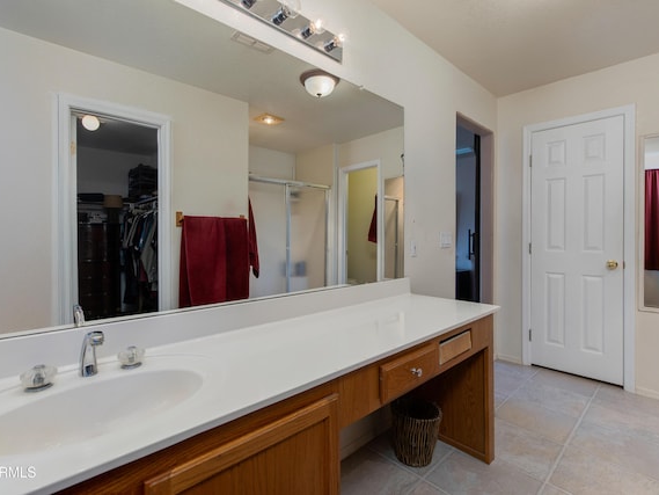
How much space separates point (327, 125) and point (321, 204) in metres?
0.38

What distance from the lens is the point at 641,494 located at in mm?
1472

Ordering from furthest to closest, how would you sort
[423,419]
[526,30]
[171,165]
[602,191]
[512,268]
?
[512,268], [602,191], [526,30], [423,419], [171,165]

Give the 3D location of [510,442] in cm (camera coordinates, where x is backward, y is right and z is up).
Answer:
(-185, 98, -106)

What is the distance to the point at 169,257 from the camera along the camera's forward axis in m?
1.13

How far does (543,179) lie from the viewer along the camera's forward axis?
2.79m

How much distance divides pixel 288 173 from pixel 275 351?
0.79 m

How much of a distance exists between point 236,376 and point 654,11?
2.80m

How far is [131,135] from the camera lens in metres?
1.03

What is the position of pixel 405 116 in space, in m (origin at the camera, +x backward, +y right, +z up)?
(-2.02, 0.46, 0.78)

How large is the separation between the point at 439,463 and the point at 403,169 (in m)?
1.57

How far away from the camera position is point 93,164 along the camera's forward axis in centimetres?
96

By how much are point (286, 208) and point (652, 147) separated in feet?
8.58

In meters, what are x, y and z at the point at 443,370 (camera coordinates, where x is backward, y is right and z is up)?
(-1.33, 0.45, -0.48)

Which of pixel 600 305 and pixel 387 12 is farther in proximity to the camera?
pixel 600 305

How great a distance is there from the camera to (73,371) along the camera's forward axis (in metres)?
0.87

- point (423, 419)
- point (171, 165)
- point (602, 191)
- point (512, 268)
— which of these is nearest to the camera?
point (171, 165)

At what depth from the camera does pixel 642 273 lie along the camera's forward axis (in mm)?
2409

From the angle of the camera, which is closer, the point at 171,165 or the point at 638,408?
the point at 171,165

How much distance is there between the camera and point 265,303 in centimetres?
136

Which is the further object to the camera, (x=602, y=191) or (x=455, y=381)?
(x=602, y=191)

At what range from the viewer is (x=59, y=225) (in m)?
0.91

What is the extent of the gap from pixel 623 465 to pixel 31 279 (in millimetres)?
2550
